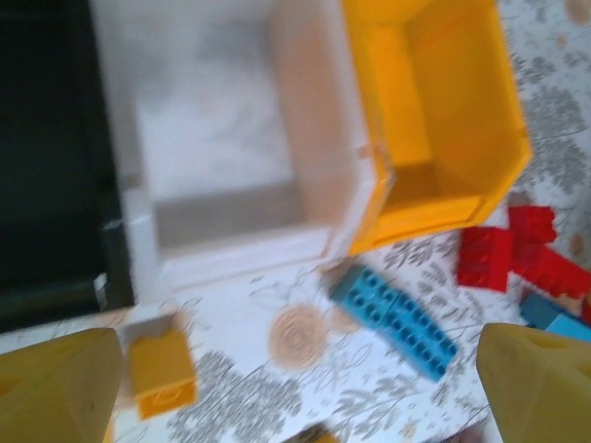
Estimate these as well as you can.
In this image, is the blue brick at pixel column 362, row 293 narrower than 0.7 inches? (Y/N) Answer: N
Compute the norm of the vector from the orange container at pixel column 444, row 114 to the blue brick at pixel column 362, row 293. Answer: around 5.9 inches
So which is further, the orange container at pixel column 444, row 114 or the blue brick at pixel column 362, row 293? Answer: the orange container
